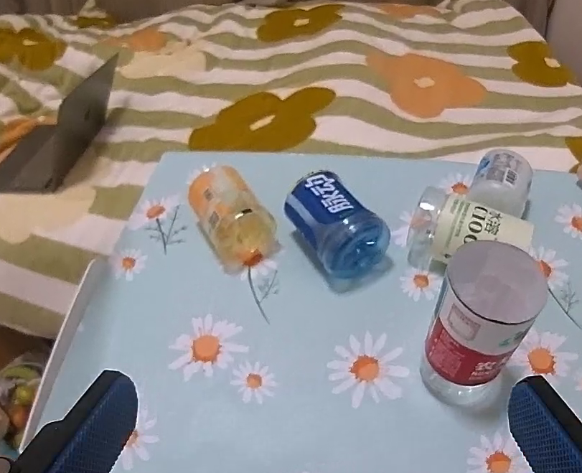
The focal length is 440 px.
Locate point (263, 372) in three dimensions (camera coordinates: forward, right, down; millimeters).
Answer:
(348, -23, 110)

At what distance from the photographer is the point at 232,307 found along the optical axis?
1.284 ft

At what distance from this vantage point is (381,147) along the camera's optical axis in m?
0.795

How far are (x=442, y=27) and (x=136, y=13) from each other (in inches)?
46.47

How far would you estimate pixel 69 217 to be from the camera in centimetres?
77.5

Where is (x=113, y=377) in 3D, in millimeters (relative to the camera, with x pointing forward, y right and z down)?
(101, -45, 35)

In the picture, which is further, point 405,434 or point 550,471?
point 405,434

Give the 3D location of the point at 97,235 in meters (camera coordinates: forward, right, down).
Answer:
(0.756, -0.353, -0.003)

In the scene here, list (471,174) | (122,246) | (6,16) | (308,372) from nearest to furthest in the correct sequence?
(308,372) < (122,246) < (471,174) < (6,16)

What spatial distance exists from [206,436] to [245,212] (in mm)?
190

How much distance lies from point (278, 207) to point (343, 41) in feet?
2.518

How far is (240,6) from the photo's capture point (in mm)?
1376

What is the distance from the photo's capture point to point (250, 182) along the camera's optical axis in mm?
504

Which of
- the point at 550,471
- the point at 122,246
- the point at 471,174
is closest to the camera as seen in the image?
the point at 550,471

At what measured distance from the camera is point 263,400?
33.0 cm

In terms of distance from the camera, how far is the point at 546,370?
1.055 feet

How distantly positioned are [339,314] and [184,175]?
0.262m

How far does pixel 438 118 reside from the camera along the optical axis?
0.894m

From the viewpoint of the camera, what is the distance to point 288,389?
33.6 cm

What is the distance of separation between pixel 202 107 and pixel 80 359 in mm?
761

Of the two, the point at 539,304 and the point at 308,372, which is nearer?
the point at 539,304

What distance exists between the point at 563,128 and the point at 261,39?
86.2 cm

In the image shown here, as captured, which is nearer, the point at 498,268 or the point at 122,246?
the point at 498,268
